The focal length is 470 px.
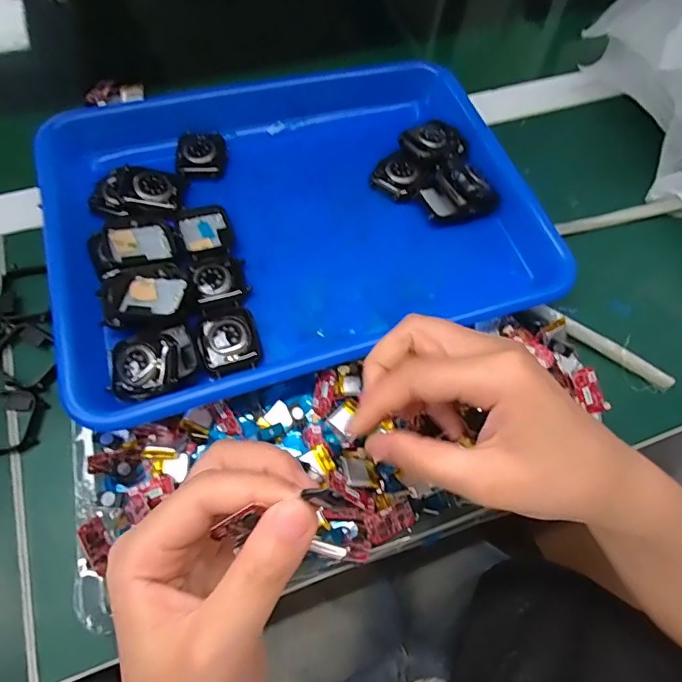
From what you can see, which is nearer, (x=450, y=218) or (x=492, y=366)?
(x=492, y=366)

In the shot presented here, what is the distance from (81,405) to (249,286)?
0.401 feet

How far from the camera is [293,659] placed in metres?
0.355

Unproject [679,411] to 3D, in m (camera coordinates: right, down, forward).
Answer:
(0.238, 0.049, 0.328)

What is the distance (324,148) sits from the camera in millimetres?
371

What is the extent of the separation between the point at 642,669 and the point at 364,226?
0.352 m

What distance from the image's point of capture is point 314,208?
0.343 metres

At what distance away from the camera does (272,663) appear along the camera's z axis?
35.3cm

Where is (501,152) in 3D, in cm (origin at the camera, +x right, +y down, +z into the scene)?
(12.2, -14.3, 35.4)

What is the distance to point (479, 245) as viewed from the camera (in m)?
0.335

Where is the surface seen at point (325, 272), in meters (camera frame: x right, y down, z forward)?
(-0.011, -0.048, 0.323)

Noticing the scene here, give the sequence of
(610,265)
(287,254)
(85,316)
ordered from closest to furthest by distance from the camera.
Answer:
(85,316) → (287,254) → (610,265)

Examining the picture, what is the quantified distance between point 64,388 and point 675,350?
405 millimetres

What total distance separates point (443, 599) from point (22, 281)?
16.62 inches

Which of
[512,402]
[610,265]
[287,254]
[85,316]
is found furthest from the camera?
[610,265]

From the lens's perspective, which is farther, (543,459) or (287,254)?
(287,254)

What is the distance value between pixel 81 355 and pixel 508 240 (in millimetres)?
295

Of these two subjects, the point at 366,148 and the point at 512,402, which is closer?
the point at 512,402

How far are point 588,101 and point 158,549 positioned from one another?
46.3cm

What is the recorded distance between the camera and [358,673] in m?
0.351

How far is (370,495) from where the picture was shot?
26.7cm

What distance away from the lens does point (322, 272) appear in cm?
32.3

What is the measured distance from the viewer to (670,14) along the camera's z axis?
0.363 metres
